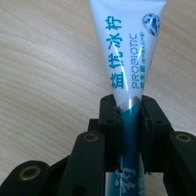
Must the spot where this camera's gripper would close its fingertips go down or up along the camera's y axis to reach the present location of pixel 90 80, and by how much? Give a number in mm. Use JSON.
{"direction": "up", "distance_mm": 23}

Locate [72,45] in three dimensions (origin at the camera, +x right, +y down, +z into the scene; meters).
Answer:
(-0.025, -0.051, 0.174)

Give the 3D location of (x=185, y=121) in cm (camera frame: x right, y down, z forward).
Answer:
(7.8, 2.1, 15.2)

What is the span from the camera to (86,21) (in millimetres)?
176

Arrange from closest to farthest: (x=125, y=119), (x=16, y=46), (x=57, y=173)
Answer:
(x=57, y=173), (x=125, y=119), (x=16, y=46)

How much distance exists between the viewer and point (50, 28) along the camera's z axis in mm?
179

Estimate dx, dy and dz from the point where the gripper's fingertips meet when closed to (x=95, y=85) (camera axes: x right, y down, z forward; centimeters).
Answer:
(-1.9, -1.8, 5.4)

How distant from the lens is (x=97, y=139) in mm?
70

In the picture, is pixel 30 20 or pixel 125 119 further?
pixel 30 20

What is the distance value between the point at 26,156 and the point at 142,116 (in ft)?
0.409

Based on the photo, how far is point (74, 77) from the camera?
6.65 inches

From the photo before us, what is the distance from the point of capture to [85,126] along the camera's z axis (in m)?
0.162

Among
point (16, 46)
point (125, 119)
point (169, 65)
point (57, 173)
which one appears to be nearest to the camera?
point (57, 173)

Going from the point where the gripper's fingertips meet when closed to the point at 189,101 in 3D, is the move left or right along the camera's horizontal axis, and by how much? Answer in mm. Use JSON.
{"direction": "right", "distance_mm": 65}

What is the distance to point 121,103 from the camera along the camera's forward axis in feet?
0.285

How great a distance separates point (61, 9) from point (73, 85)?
0.261ft

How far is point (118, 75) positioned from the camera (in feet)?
0.273

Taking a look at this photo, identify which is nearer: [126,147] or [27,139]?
[126,147]

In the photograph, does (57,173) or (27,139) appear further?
(27,139)

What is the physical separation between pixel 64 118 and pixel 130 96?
0.310 ft

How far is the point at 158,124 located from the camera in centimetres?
7.3

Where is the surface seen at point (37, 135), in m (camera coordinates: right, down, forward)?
(-0.054, 0.034, 0.166)

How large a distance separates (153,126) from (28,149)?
5.15 inches

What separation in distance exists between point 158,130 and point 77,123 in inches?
3.97

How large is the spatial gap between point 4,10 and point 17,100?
95mm

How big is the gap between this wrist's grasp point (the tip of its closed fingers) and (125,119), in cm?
2.4

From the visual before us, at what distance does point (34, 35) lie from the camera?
18.0cm
